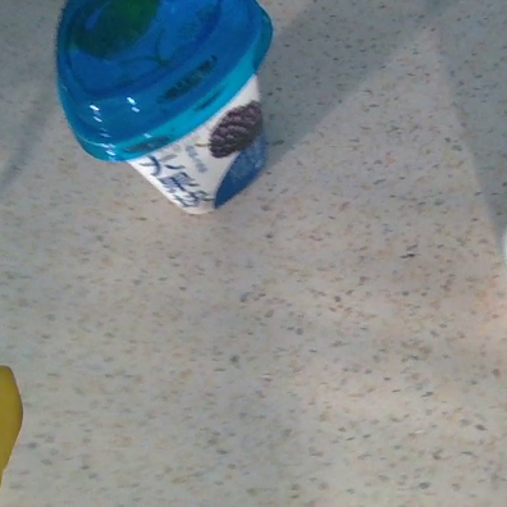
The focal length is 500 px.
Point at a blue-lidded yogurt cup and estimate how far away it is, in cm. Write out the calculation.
Pixel: (161, 46)
Edges: (57, 82), (258, 91)
Apparent size = √((258 − 57)² + (91 − 82)²) = 201 px
Real size ≈ 8.9 cm
Depth = focal length × real size / apparent size = 500 × 8.9 / 201 = 22.1 cm
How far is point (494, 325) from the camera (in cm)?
23.0
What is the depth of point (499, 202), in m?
0.256
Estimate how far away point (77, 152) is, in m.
0.332
